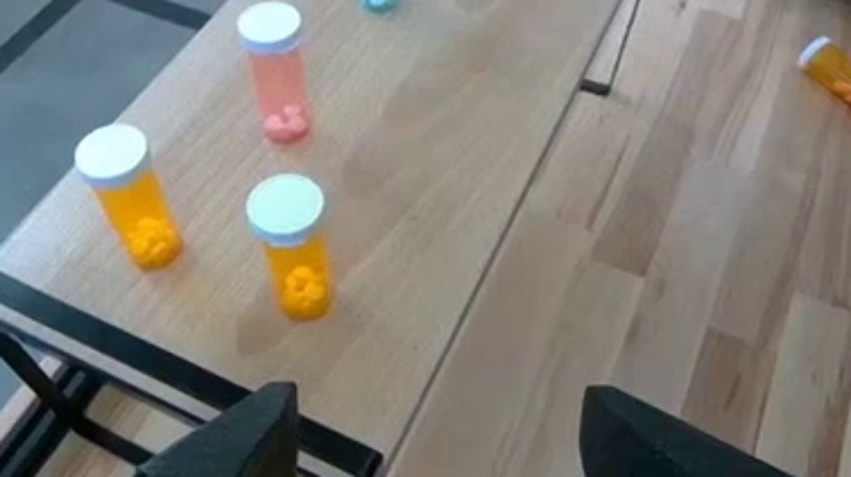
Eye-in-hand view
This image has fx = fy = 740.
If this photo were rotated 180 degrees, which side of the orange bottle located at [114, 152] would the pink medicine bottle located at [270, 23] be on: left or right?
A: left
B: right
A: left
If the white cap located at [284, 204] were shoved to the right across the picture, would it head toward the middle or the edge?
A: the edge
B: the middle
B: the middle
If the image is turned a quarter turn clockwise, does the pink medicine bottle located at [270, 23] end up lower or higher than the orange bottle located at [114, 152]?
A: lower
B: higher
A: lower
